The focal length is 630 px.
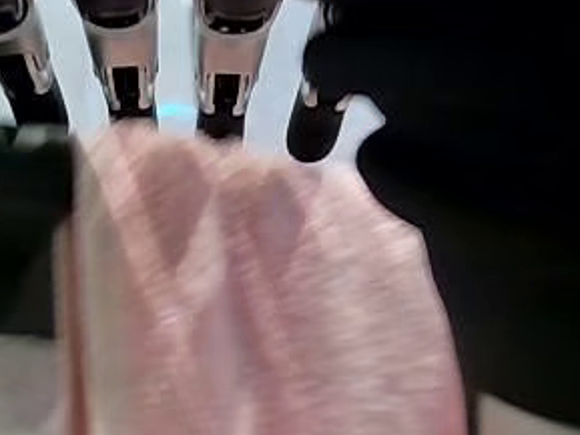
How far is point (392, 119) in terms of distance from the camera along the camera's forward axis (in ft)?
0.213

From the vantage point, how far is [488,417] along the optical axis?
65mm

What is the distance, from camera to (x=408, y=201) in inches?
2.53

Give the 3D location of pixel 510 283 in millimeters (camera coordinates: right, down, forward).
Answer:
(19, 6, 58)

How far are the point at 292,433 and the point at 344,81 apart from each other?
0.144 meters

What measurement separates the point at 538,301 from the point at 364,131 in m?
0.180

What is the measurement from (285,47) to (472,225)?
0.837 ft

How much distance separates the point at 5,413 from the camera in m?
0.194

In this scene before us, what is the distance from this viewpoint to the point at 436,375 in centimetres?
19.9

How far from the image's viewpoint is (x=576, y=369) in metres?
0.056

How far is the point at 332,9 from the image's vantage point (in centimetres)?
6.6

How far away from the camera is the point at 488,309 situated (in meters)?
0.061

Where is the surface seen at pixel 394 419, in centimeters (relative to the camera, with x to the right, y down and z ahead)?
(3.1, 6.3, 19.8)

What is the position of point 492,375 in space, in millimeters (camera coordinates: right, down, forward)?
(19, 15, 63)

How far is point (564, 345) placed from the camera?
56mm

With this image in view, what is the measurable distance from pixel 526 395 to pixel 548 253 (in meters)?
0.014
